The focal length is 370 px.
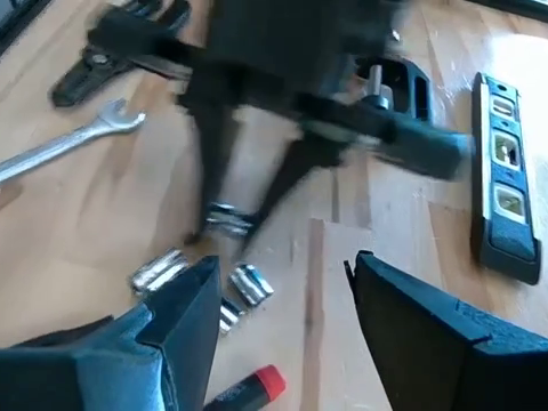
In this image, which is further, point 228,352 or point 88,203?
point 88,203

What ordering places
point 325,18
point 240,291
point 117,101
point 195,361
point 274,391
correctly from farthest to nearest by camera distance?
1. point 117,101
2. point 240,291
3. point 274,391
4. point 325,18
5. point 195,361

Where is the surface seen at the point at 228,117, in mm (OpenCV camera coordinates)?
(-22, -43, 178)

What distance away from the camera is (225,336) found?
182 millimetres

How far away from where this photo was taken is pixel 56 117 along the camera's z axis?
0.766 ft

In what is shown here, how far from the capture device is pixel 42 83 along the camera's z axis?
24.7 cm

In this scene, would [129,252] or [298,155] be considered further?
[129,252]

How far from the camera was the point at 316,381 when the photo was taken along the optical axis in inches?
7.10

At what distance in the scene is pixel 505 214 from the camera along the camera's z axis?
25.8 cm

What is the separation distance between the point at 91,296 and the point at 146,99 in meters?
0.148

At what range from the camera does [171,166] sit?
233mm

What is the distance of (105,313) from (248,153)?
136 mm

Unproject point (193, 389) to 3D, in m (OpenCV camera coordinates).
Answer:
(-0.017, 0.038, 0.075)

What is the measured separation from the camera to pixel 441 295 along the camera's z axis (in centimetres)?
7.9

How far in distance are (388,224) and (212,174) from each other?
0.126 metres

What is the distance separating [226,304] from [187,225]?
0.181 feet

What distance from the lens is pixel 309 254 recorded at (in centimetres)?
22.0
